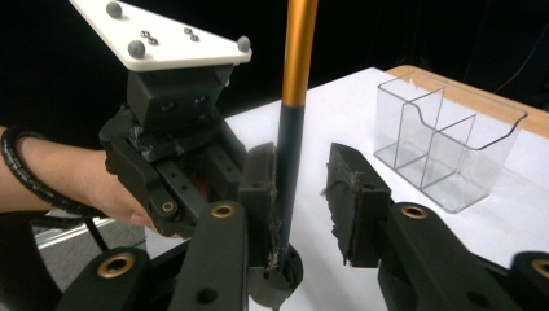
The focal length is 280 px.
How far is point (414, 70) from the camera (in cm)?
59.8
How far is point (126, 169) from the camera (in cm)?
15.1
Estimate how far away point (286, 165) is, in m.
0.096
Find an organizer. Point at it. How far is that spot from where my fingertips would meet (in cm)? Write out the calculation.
Where the fingertips would meet: pixel (296, 171), depth ~ 11.2 cm
Organizer: pixel (448, 128), depth ~ 28.8 cm
Forward = object depth - fingertip depth = 28.8 - 11.2 = 17.6 cm
Right of the fingertips ~ 17.1 cm
Down from the fingertips ~ -3.4 cm
Total distance = sqrt(forward**2 + right**2 + down**2) = sqrt(17.6**2 + 17.1**2 + (-3.4)**2) = 24.8 cm
